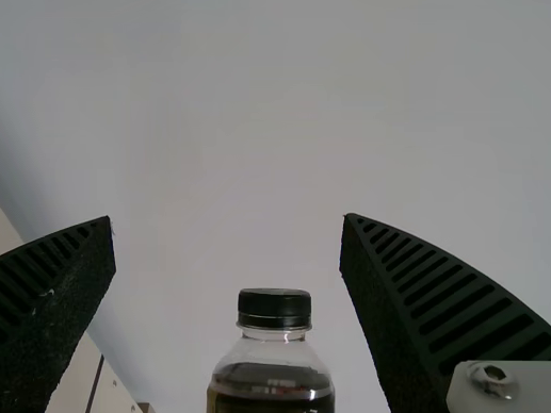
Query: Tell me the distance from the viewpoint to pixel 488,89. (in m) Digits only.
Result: 0.457
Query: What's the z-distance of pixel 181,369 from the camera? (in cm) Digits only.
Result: 83.5
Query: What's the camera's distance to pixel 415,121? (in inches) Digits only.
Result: 19.0
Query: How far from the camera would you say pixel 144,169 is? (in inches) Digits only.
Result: 21.0
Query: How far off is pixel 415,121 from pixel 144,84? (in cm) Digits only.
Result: 30.8
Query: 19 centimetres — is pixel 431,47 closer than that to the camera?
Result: Nope.
